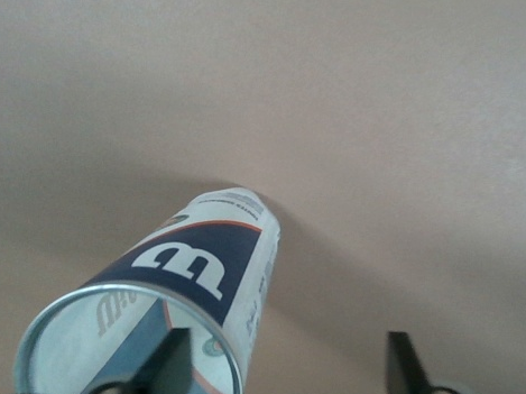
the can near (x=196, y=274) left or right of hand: Left
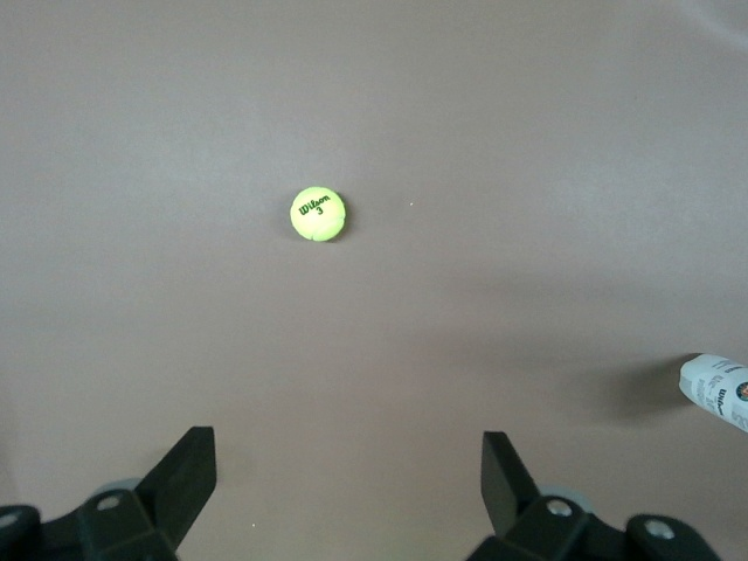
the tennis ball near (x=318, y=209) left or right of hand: Left
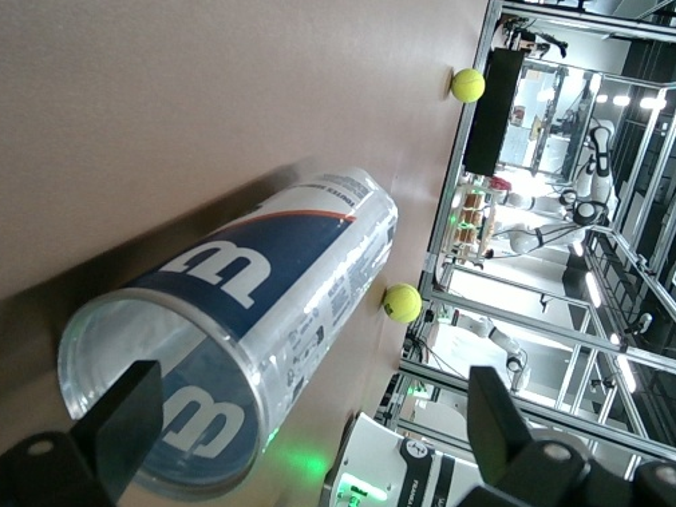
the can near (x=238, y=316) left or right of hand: Left
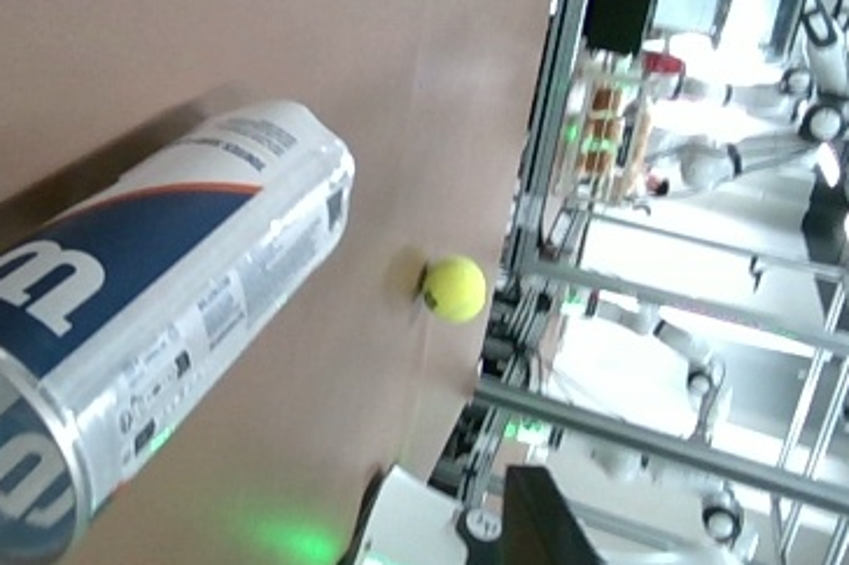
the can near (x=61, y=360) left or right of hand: Left
